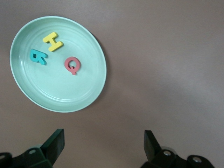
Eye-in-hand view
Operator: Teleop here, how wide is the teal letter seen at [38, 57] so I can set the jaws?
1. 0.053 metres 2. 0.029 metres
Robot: 2.
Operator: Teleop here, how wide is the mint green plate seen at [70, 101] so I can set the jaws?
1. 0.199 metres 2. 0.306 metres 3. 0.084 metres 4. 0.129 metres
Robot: 1.
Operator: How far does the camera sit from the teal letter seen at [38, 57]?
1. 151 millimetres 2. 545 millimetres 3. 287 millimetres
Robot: 3.
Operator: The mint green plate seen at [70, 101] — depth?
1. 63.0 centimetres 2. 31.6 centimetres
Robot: 2.
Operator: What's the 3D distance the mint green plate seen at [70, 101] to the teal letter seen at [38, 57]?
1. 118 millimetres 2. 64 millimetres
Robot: 1.
